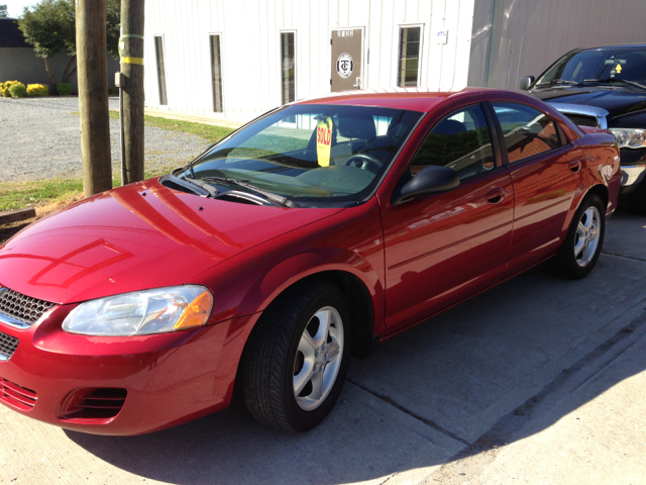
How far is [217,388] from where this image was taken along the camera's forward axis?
246cm

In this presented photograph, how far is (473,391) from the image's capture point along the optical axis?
3.23m

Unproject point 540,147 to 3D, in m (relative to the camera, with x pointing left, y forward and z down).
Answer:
(-1.59, 4.16, -0.70)

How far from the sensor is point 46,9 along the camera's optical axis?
35438 mm

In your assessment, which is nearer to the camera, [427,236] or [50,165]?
[427,236]

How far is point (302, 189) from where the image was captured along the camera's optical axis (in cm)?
319

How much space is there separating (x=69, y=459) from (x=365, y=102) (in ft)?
8.71

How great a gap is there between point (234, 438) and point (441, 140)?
2.06 m

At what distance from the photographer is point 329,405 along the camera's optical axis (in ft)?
9.68

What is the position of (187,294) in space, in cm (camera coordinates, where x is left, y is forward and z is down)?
(56, 235, 21)

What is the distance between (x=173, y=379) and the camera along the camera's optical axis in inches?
91.3

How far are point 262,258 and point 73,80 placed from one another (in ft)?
132

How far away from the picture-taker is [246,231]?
2.71m

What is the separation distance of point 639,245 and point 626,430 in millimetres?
3442

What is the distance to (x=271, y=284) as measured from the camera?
2.51m

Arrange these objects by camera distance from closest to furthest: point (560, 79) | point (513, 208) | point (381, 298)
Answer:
point (381, 298) < point (513, 208) < point (560, 79)

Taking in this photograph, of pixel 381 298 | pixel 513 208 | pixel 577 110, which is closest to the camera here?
pixel 381 298

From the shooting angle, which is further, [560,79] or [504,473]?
[560,79]

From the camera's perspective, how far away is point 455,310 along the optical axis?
4.30 meters

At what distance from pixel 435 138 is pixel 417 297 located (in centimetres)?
95

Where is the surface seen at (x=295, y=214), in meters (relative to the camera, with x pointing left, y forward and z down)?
(0.14, 2.87, -0.14)

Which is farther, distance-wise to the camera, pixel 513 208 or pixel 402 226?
pixel 513 208

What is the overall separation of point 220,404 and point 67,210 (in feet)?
5.40
